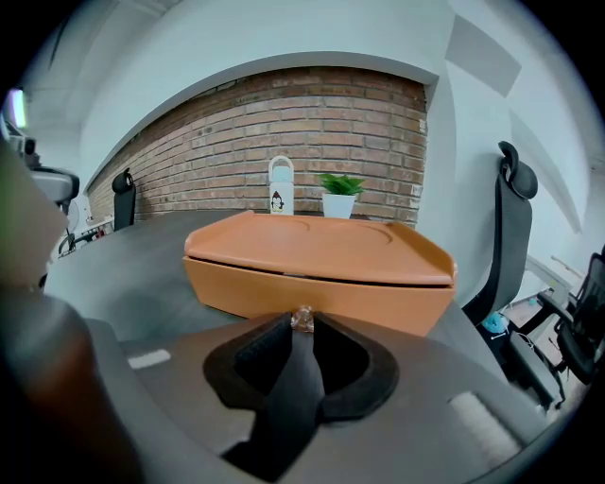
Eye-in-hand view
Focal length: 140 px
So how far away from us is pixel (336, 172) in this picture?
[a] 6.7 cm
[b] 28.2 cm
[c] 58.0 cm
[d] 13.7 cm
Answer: c
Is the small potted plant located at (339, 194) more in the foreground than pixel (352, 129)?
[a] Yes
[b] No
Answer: a
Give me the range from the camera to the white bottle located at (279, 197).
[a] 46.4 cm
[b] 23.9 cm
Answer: a
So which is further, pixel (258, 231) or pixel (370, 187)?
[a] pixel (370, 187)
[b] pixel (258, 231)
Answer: a
